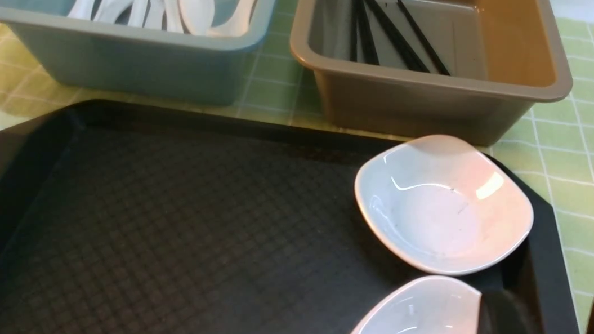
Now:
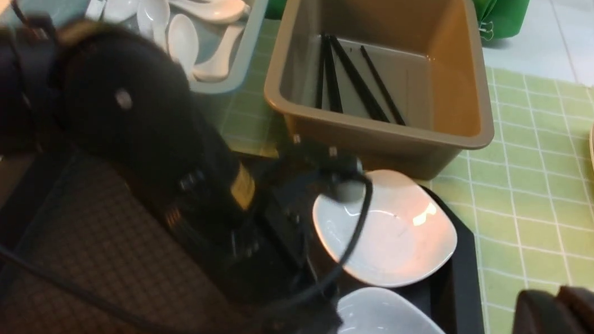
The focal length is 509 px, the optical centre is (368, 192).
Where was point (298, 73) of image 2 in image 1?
[328, 30]
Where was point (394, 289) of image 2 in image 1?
[460, 278]
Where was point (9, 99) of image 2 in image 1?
moved
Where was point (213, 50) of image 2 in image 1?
[231, 11]
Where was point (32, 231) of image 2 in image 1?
[28, 222]
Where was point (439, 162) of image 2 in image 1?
[501, 123]
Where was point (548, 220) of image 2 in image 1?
out of view
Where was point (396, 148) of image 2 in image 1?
[451, 108]
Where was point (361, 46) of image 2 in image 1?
[397, 0]
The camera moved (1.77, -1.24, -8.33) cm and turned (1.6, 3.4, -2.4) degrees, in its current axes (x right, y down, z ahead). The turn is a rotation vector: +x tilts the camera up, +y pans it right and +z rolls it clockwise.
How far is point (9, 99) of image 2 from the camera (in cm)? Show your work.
Same point in image 1: it moved, so can't triangulate
Estimated depth ≈ 21.3 cm
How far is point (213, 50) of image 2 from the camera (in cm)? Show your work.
Same point in image 1: (231, 11)
Lens distortion: small
Without the rotation = (231, 11) rotated by (-1.6, -3.4, 2.4) degrees = (207, 18)
Parallax in y = 18 − 50 = -32 px
Pixels from centre = 18 − 192 = -174 px
Depth = (focal length × move down − pixels from centre × move ahead) / parallax = (509 × (-1.24) − (-174) × (-8.33)) / (-32) = (-631.16 − 1449.42) / (-32) = -2080.58 / (-32) = 65.0 cm
